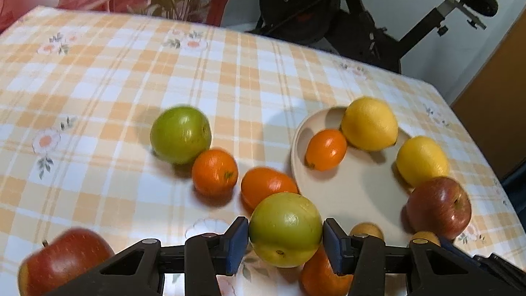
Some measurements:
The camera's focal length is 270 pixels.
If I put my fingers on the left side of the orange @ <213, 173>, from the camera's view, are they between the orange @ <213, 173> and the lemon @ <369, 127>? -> No.
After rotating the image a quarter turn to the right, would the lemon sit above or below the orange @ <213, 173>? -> Below.
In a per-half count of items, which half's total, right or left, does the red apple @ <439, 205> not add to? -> Left.
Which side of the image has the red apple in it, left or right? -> Right.
